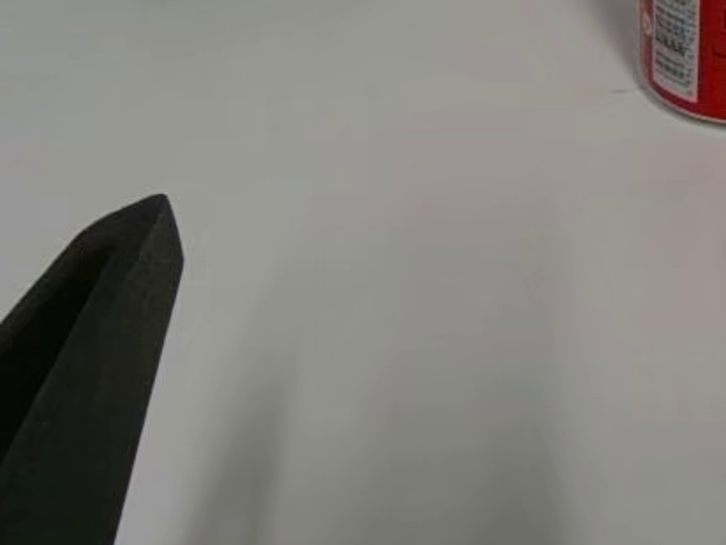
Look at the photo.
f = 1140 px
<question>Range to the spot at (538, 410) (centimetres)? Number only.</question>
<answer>23.5</answer>
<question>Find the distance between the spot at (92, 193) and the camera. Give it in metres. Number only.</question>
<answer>0.318</answer>
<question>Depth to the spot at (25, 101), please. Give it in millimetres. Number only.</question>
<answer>358</answer>
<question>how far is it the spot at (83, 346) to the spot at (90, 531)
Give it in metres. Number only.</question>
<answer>0.016</answer>
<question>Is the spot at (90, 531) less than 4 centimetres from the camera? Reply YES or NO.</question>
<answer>NO</answer>
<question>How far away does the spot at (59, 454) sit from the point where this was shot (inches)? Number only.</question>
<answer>3.7</answer>
